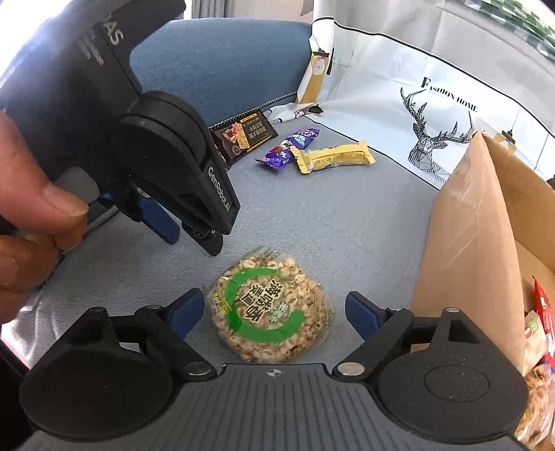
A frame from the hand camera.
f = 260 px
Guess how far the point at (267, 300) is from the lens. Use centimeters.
Along the camera's viewing axis, the point at (267, 300) is 12.4 centimeters out.
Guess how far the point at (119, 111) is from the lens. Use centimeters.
Along the camera's viewing axis, the point at (119, 111) is 7.1 centimeters out.
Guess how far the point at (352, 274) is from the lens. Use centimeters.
Along the camera's viewing axis, the point at (352, 274) is 22.7 centimeters out.
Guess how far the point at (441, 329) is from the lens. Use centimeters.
Along the camera's viewing axis, the point at (441, 329) is 7.0 centimeters out.
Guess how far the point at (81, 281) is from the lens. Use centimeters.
Along the camera's viewing axis, the point at (81, 281) is 17.7 centimeters out.
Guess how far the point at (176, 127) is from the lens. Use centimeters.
Along the camera's viewing axis, the point at (176, 127) is 8.1 centimeters out.
